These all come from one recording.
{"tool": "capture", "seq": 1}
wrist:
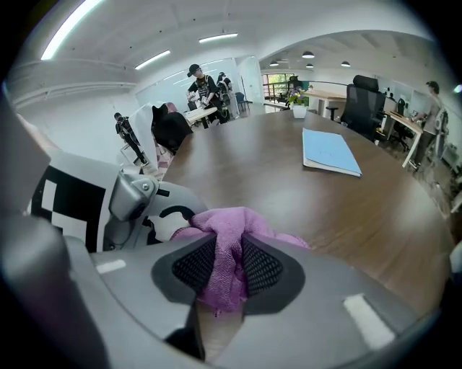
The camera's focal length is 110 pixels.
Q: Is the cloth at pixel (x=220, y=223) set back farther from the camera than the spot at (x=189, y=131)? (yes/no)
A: No
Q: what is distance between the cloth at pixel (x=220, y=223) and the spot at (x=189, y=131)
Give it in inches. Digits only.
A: 35.6
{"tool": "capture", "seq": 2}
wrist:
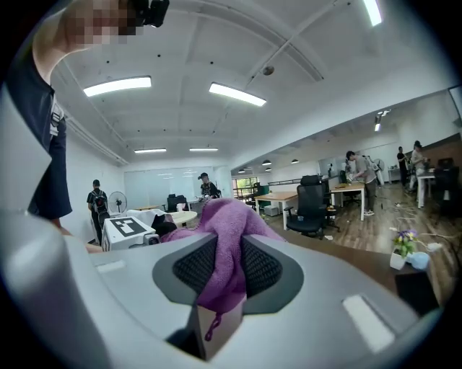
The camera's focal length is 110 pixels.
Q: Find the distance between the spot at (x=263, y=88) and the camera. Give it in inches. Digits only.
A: 92.6
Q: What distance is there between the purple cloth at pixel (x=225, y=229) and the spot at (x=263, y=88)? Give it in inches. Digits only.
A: 136.1
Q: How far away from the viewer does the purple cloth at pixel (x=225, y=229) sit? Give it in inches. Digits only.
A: 3.7
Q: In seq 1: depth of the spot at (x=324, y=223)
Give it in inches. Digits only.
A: 5.3
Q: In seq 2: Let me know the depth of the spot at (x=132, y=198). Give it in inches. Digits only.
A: 154.1
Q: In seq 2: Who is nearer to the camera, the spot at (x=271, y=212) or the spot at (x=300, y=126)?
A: spot at (x=300, y=126)
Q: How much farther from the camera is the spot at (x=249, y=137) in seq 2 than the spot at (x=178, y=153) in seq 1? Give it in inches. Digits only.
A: 153.2
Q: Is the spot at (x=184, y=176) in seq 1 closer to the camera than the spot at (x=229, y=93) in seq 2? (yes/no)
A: Yes
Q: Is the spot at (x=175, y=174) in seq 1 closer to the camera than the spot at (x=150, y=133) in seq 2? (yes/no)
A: Yes
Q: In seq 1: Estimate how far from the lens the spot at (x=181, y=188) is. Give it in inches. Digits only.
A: 4.6
